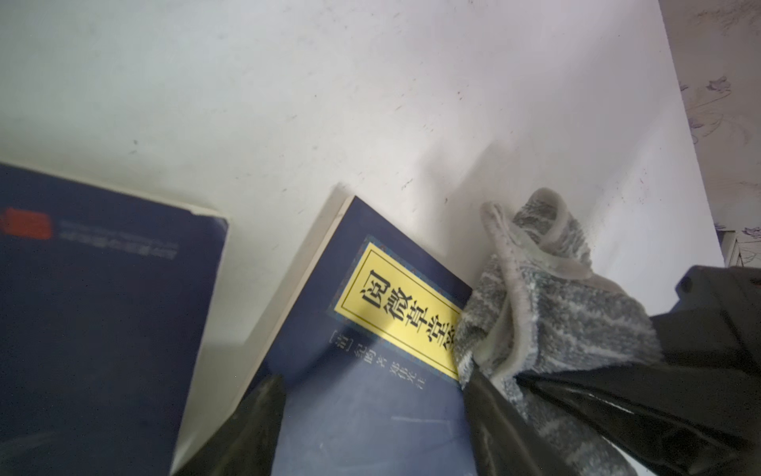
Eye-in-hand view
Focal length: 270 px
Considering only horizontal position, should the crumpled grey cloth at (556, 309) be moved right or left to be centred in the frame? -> left
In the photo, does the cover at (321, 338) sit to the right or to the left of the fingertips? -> left
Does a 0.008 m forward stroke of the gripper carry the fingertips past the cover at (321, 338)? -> no
